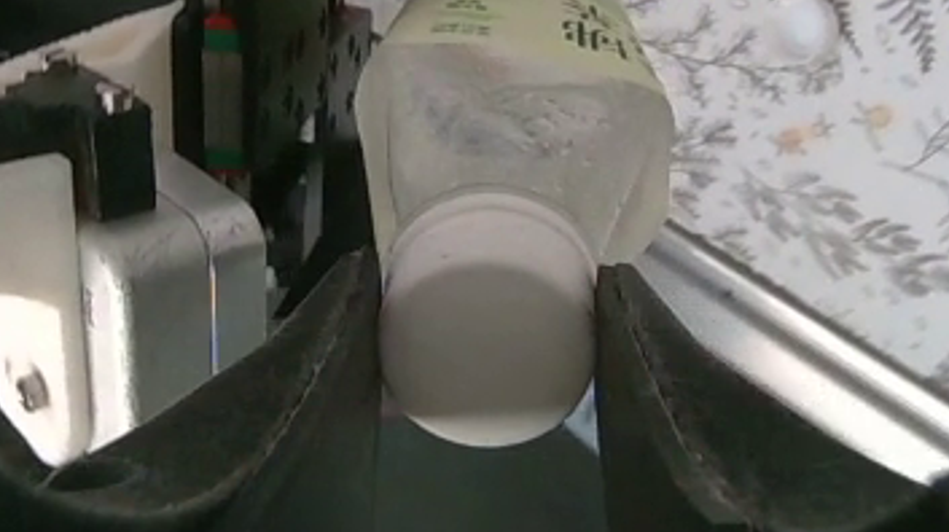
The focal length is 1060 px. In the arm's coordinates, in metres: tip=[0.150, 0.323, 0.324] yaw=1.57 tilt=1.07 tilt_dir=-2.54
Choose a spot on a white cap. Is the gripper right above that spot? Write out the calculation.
White cap: at (490, 270)
Where the gripper would land: (492, 279)
Offset right in the image ≈ 0.011 m
Offset up in the image ≈ 0.004 m
Image right, in the arm's axes = (cos(yaw), sin(yaw)) = (cos(1.57), sin(1.57)) = (0.001, 1.000)
Image up, in the arm's axes = (-sin(yaw), cos(yaw)) = (-1.000, 0.001)
Move = offset right · image right + offset up · image up = 0.011 · (0.001, 1.000) + 0.004 · (-1.000, 0.001) = (-0.004, 0.011) m
New position = tip + move = (0.150, 0.323) + (-0.004, 0.011) = (0.146, 0.334) m
Length of the move = √((-0.004)² + 0.011²) = 0.012 m
Lined up (within 0.02 m)? 0.012 < 0.02, so yes
